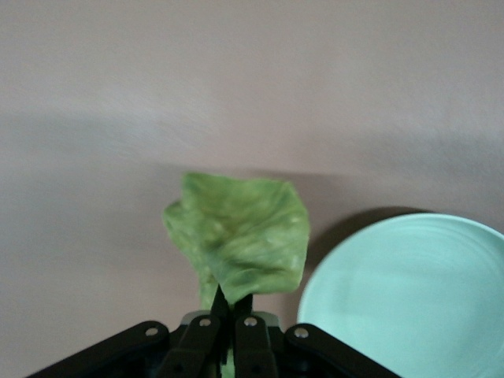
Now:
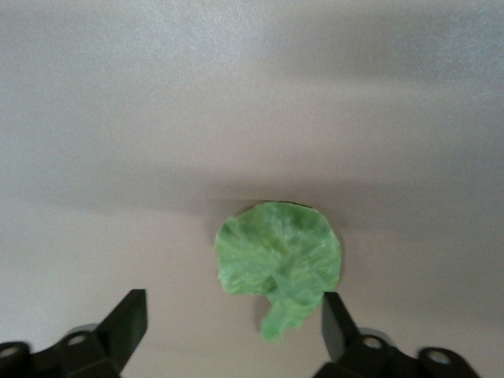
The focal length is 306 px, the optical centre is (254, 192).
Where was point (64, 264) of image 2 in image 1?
out of view
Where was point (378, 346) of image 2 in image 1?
on the gripper
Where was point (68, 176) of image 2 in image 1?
out of view
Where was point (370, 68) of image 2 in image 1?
[74, 134]
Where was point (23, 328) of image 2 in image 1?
out of view
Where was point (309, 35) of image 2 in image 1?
[34, 113]
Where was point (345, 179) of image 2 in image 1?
[75, 212]
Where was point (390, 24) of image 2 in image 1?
[80, 108]
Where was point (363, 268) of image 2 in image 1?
[104, 289]
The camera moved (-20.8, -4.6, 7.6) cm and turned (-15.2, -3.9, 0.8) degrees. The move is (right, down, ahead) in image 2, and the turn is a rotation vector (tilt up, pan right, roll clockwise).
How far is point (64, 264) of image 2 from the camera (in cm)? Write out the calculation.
Match in image 1: out of view, so can't triangulate
Depth by eye ≈ 29.0 cm
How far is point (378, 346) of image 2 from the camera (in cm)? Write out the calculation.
Match in image 1: it moves with the camera, so can't triangulate
Depth by eye ≈ 10.3 cm
